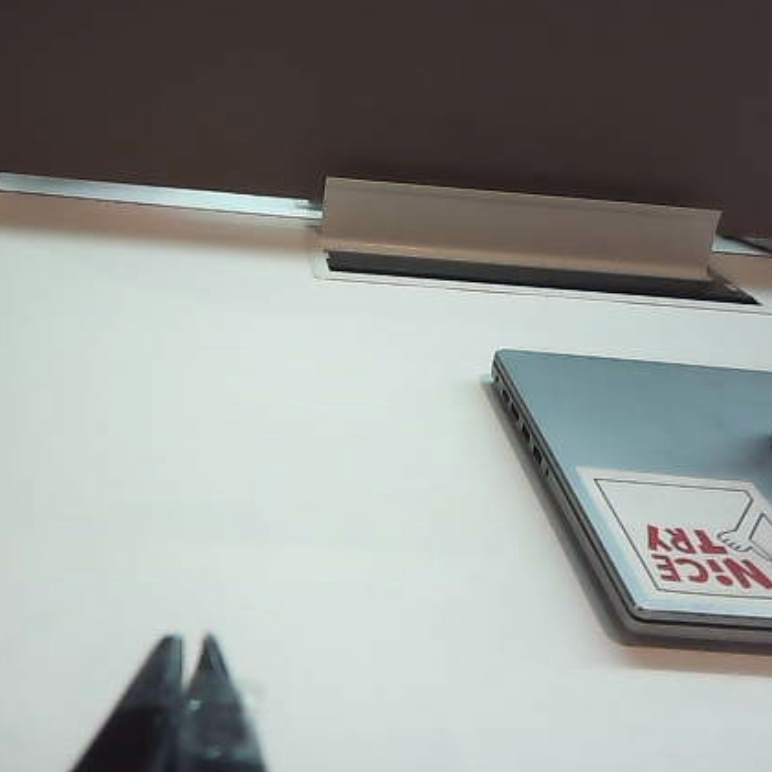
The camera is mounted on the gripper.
(1) 100mm forward along the gripper axis — would that still leave it short of the laptop? Answer yes or no.
Solution: yes
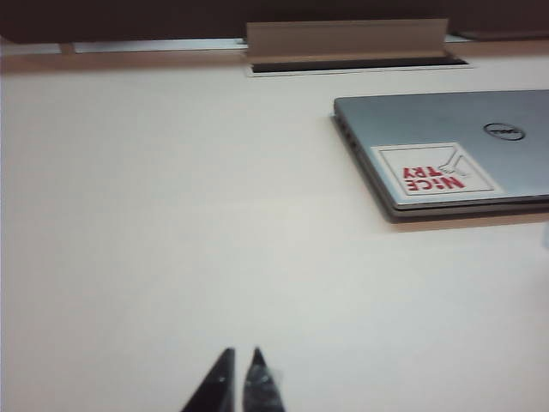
(2) 500mm forward along the gripper axis — would that still leave it short of the laptop? Answer yes or no.
Solution: no
